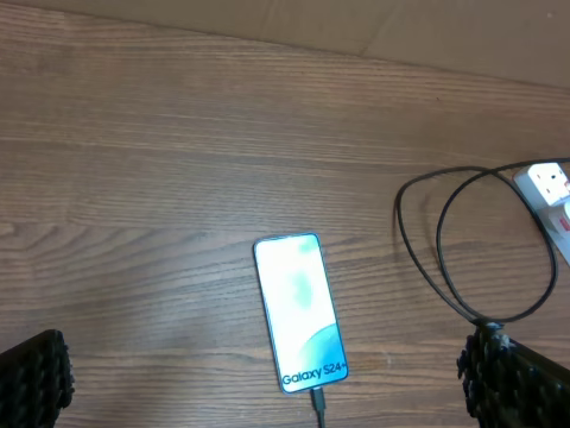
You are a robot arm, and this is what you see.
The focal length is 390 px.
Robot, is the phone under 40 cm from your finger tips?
yes

